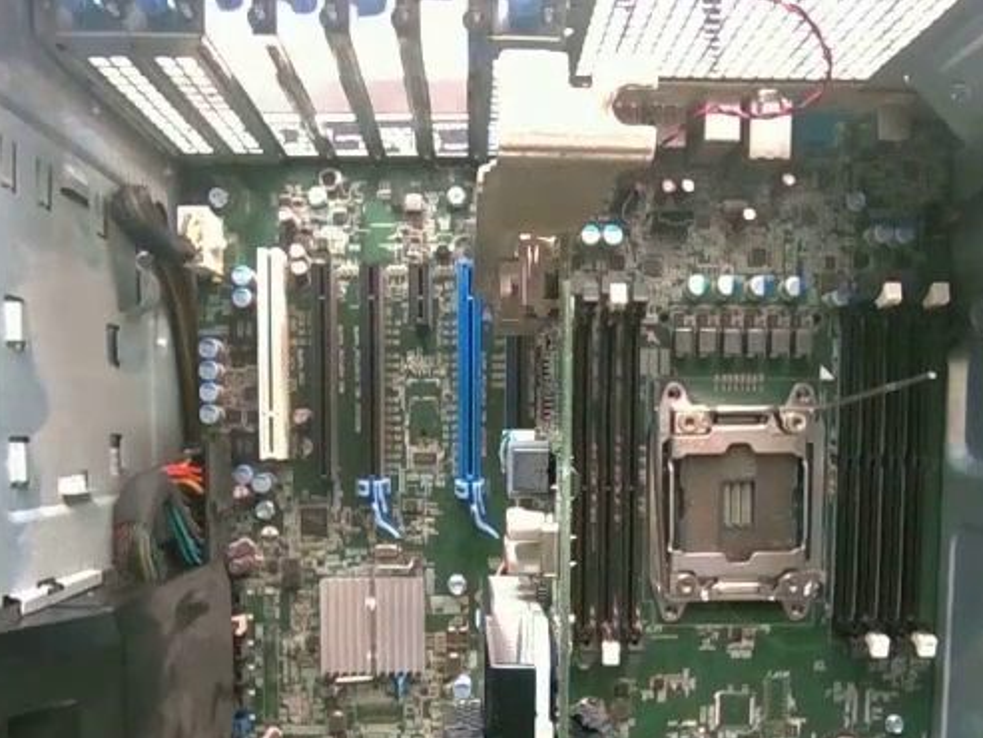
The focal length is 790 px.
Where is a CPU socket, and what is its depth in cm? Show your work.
Location: (736, 479)
Endpoints: (737, 407), (737, 601)
Apparent size = 601 − 407 = 194 px
Actual size ≈ 8.3 cm
Depth = focal length × actual size / apparent size = 790 × 8.3 / 194 = 33.8 cm
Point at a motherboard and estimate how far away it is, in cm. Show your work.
Location: (732, 393)
Endpoints: (222, 463), (938, 463)
Apparent size = 938 − 222 = 716 px
Actual size ≈ 30.8 cm
Depth = focal length × actual size / apparent size = 790 × 30.8 / 716 = 34.0 cm
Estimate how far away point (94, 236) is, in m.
0.26
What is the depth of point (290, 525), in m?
0.34
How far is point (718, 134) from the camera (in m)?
0.30
